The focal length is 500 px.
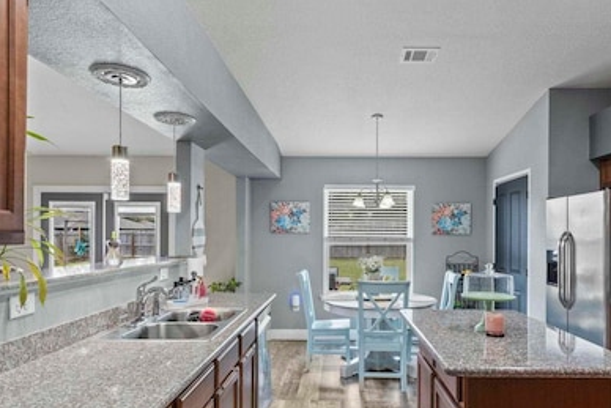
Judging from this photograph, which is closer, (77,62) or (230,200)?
(77,62)

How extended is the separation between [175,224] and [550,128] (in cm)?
321

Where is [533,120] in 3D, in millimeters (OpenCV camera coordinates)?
(2147, -779, 4587)

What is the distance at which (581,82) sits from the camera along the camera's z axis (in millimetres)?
4107

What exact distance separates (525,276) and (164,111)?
12.7ft

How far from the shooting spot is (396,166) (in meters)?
6.44

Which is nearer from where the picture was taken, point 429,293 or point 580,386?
point 580,386

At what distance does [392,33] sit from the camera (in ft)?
11.5

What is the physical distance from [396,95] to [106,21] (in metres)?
3.20

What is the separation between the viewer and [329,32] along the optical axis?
352cm

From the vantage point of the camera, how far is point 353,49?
3.73 m

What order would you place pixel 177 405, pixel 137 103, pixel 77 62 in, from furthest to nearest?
pixel 137 103
pixel 77 62
pixel 177 405

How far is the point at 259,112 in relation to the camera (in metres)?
4.87

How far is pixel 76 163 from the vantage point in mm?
6682

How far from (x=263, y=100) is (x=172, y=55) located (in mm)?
2396

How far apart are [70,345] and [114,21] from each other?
1.30 meters

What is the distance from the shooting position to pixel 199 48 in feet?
9.06

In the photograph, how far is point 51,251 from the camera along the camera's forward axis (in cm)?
186

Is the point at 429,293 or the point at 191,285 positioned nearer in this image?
the point at 191,285

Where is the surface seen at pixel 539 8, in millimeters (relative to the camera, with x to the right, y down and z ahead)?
(1500, -1242, 3156)

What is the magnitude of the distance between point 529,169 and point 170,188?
3.48 metres

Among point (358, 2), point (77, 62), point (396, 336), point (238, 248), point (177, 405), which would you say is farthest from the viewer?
point (238, 248)

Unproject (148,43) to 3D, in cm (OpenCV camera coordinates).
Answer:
(-58, -59, 193)
